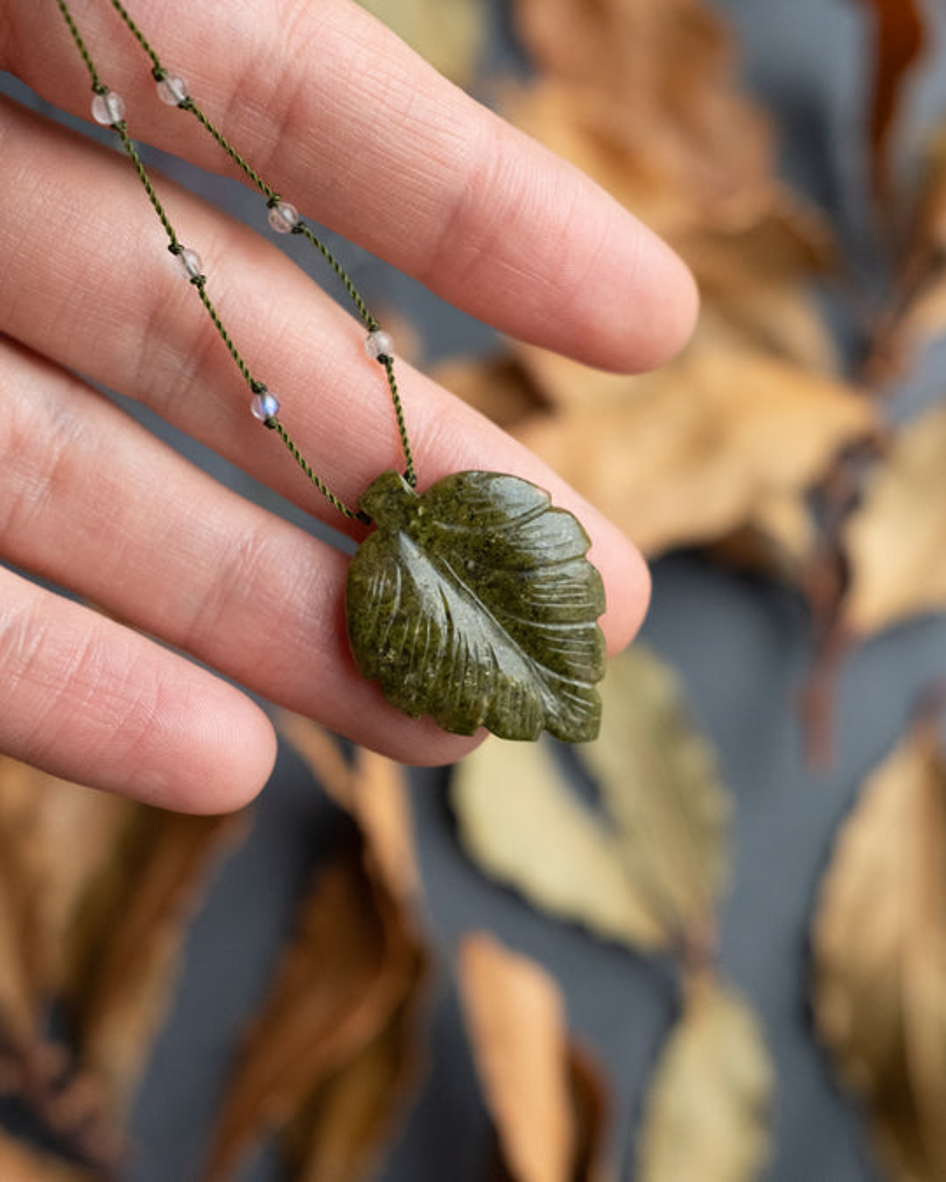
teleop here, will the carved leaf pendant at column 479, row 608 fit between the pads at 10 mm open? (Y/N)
N.

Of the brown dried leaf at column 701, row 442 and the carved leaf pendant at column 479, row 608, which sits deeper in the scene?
brown dried leaf

